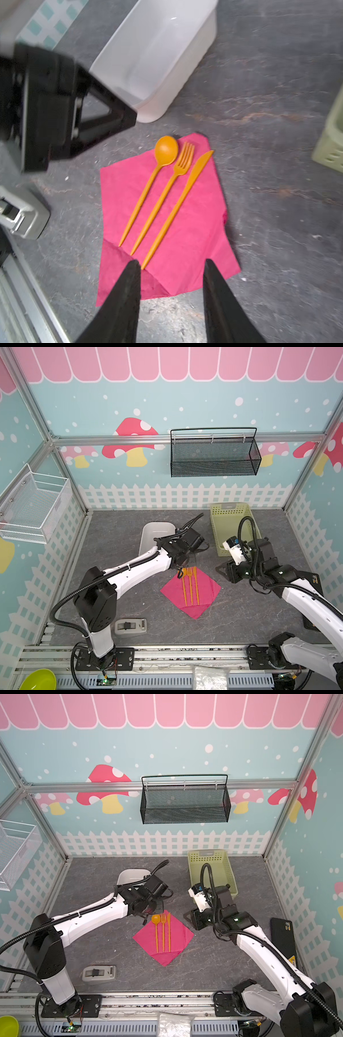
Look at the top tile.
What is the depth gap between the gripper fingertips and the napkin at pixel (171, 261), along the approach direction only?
Estimated 11.6 centimeters.

